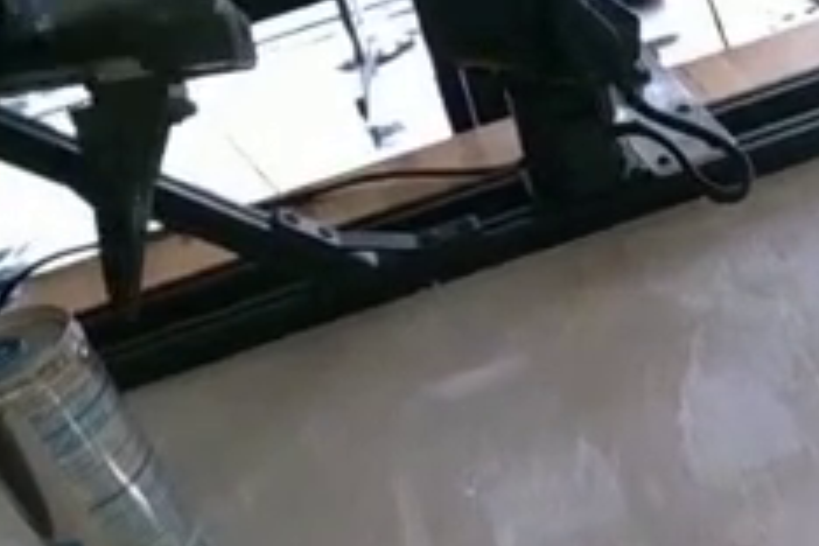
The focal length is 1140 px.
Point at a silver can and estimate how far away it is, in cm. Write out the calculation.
Location: (19, 383)
Endpoints: (26, 520), (146, 440)
Span in the image = √((146 - 26)² + (520 - 440)²) = 144 px
Real span ≈ 5.2 cm
Distance from the camera = focal length × real span / span in the image = 1140 × 5.2 / 144 = 41.2 cm
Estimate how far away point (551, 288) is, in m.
0.60
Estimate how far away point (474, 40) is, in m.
0.56
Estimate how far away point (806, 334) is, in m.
0.52
